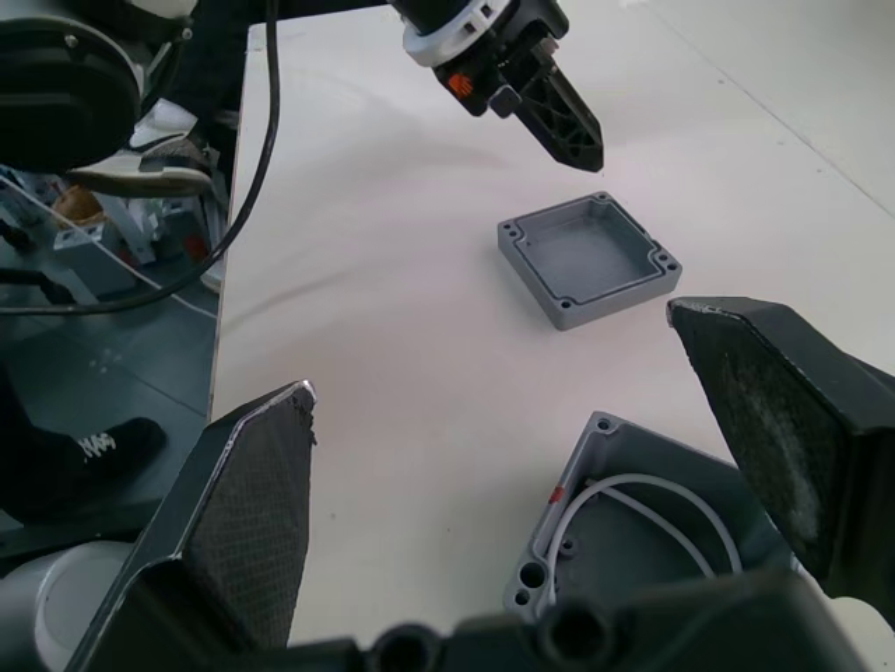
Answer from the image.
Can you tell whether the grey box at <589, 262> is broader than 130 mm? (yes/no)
No

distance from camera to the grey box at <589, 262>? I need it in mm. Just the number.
302

